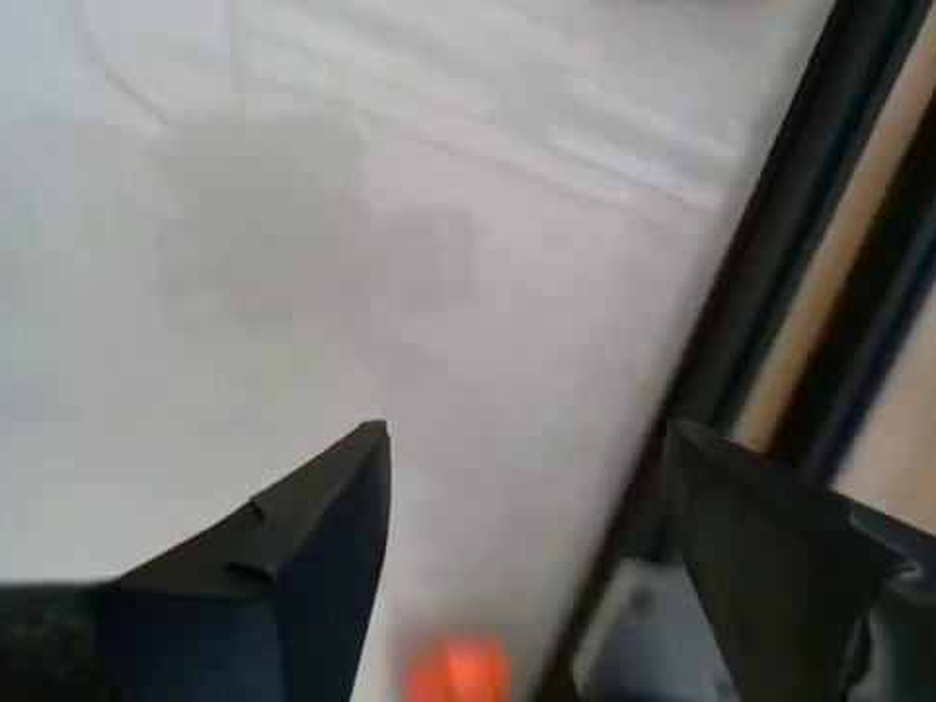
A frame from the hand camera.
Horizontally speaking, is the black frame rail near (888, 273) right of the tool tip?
yes

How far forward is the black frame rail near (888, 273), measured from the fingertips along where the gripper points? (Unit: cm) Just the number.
13.7

